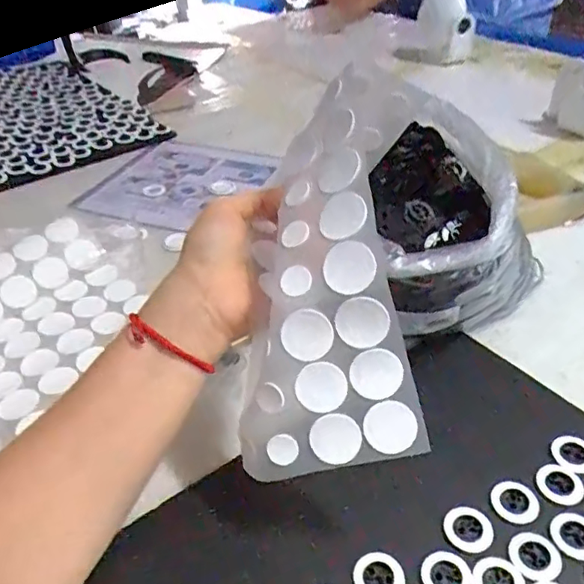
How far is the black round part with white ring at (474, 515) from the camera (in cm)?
34.7
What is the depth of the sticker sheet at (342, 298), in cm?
33.3
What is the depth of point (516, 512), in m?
0.362
